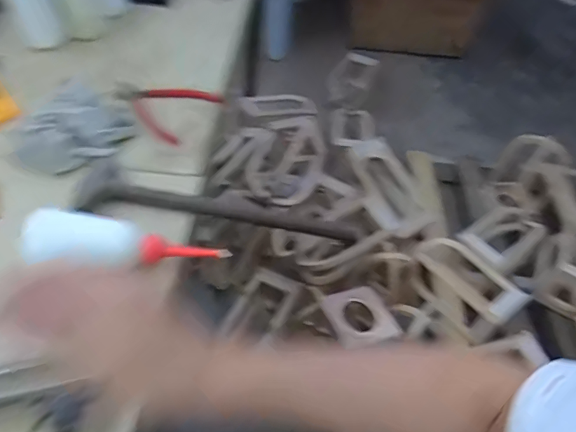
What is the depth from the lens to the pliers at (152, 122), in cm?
64.6
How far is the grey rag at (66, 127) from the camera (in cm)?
58.3
